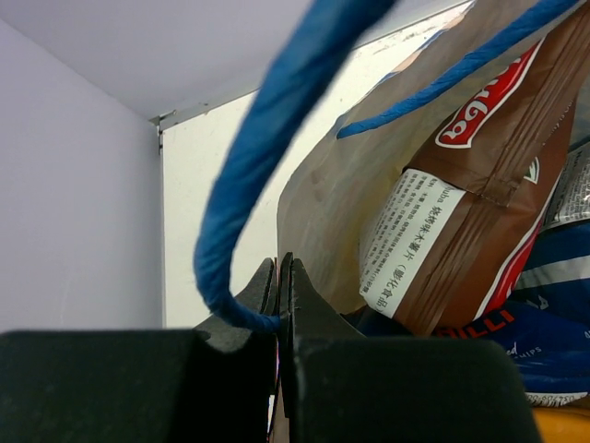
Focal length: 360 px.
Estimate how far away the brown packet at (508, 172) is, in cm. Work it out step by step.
Real size ~ 6.3 cm
Opposite edges: (437, 129), (549, 197)
Apparent size = sqrt((549 - 437)**2 + (197 - 129)**2) = 131 px
Depth = focal length * real size / apparent size = 360 * 6.3 / 131 = 17.3 cm
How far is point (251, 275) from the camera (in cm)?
47.3
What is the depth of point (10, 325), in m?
0.362
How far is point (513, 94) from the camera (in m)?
0.156
